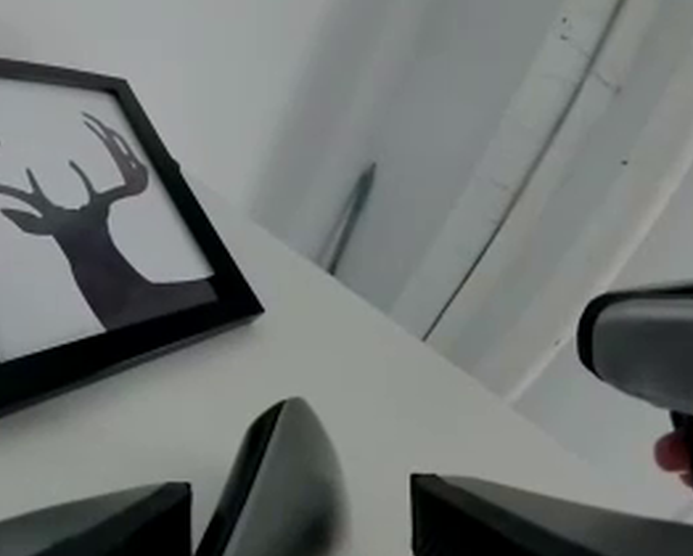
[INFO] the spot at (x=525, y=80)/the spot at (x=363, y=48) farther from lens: the spot at (x=363, y=48)
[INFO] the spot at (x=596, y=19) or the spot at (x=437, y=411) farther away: the spot at (x=596, y=19)
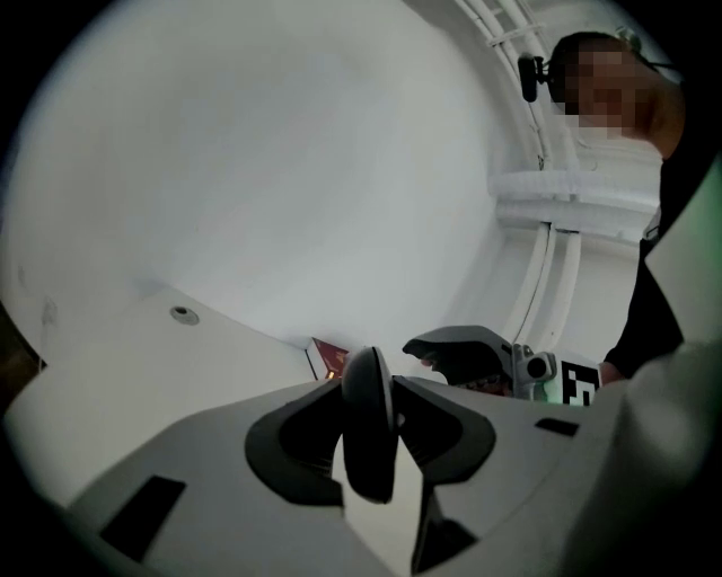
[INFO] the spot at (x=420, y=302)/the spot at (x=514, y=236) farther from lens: the spot at (x=514, y=236)
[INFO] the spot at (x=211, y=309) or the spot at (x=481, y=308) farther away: the spot at (x=481, y=308)
